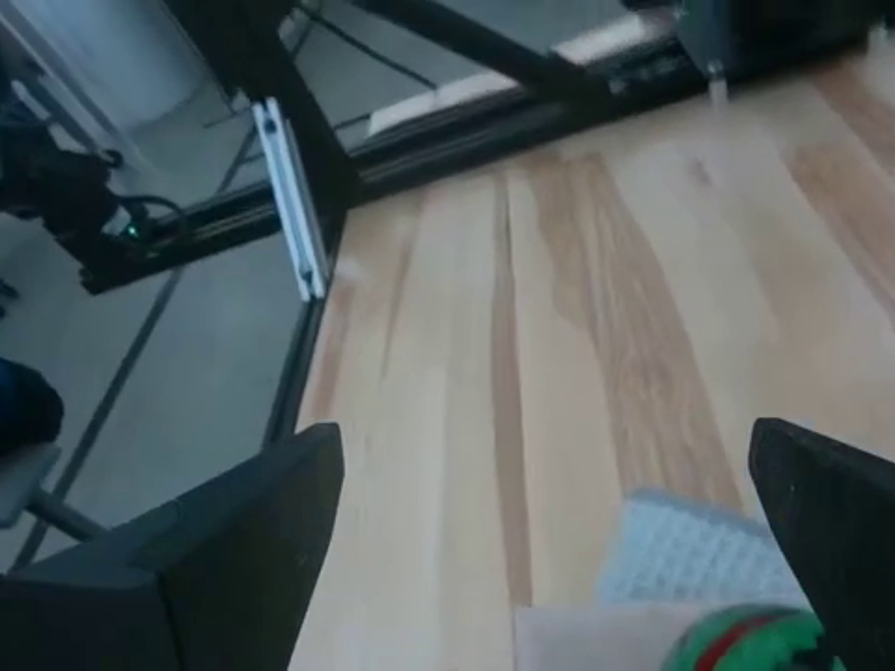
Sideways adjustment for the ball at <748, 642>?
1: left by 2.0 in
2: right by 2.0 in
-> 2
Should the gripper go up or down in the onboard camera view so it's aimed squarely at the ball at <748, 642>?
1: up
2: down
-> 2
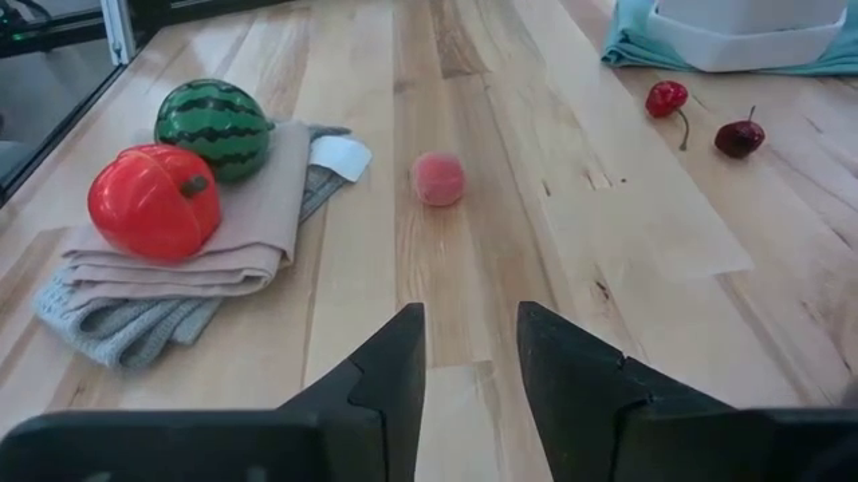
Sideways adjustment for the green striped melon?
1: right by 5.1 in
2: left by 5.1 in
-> 2
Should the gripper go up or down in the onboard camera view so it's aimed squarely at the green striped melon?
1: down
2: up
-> 2
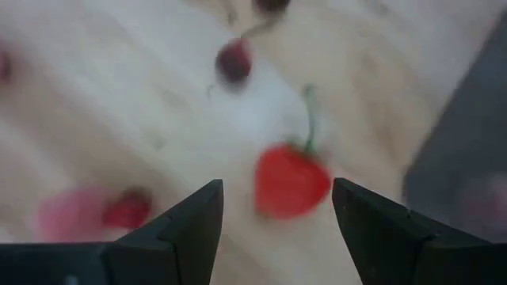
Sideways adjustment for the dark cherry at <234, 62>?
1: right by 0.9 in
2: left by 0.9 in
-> 2
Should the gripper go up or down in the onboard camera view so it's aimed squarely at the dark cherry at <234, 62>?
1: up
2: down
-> 1
